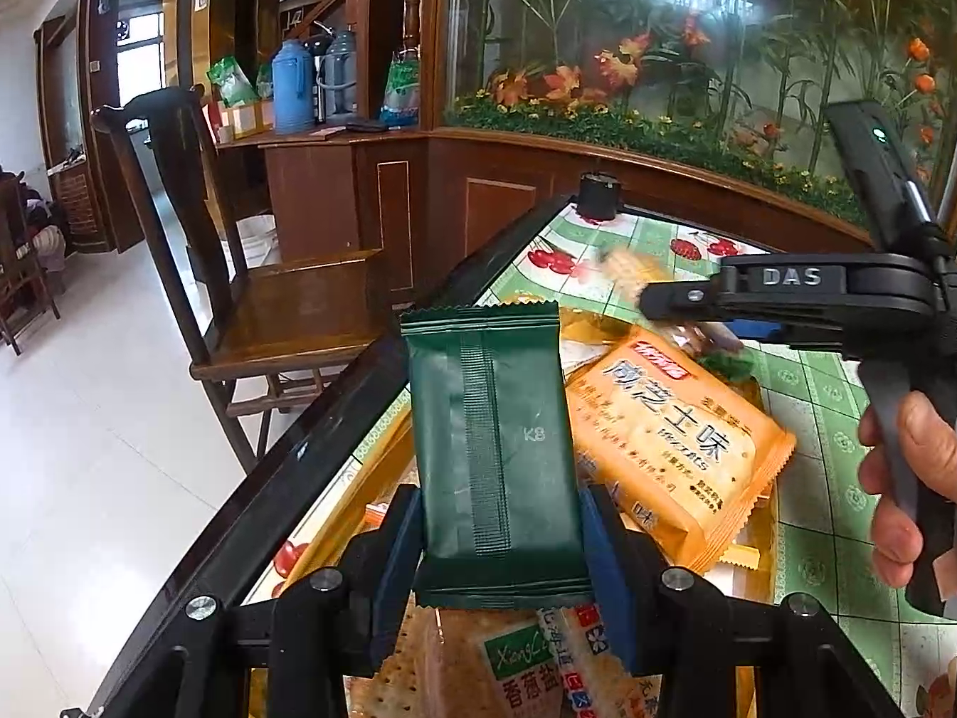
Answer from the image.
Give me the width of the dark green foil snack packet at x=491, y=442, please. The dark green foil snack packet at x=491, y=442: about 4.3 cm.
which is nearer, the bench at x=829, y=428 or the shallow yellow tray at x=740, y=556 The shallow yellow tray is closest.
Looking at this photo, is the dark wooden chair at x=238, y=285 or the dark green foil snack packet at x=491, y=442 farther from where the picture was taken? That would be the dark wooden chair.
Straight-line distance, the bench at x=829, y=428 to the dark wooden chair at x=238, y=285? 112.7 cm
